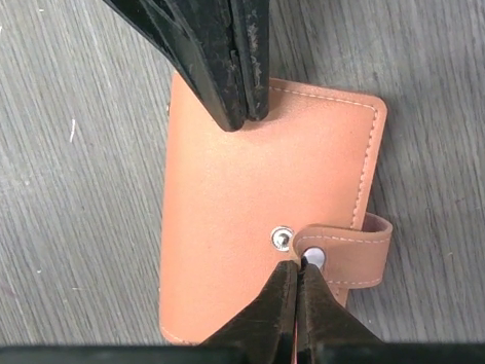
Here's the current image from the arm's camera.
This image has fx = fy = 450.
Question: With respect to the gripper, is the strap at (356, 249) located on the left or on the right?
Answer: Right!

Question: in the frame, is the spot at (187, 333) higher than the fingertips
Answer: No.

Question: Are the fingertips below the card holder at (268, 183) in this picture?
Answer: Yes.

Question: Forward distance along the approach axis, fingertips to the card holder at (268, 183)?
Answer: 2.3 centimetres or so.

